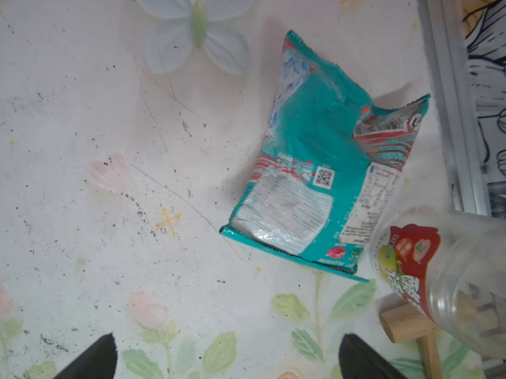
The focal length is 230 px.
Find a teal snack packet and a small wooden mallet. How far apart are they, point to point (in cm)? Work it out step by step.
Teal snack packet: pixel (314, 166), depth ~ 15.7 cm
Small wooden mallet: pixel (404, 327), depth ~ 20.9 cm
Difference in the image plane ~ 16.2 cm
Depth difference = 20.9 - 15.7 = 5.2 cm
Distance = sqrt(difference in the image plane**2 + depth difference**2) = sqrt(16.2**2 + 5.2**2) = 17.0 cm
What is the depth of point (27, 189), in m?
0.209
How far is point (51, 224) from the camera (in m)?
0.215
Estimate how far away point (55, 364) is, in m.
0.244
